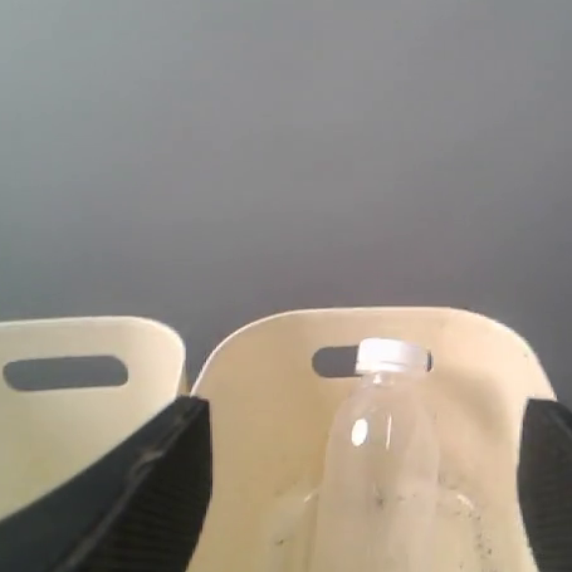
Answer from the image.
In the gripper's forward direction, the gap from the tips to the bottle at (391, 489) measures 7.4 in.
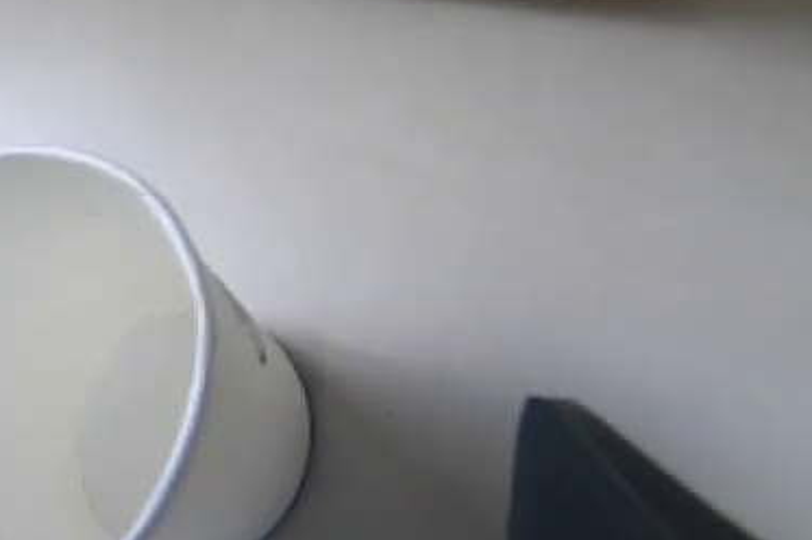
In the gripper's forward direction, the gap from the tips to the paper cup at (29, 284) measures 3.4 in.
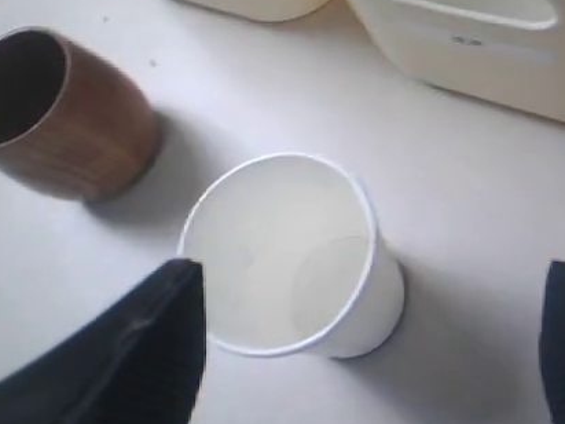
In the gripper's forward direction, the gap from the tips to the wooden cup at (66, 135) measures 7.3 in.
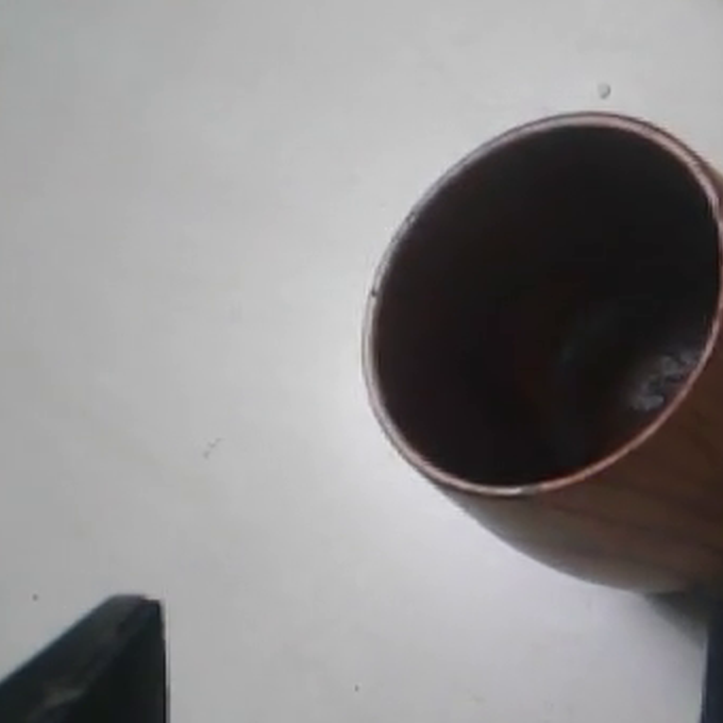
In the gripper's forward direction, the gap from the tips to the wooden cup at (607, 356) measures 4.4 in.
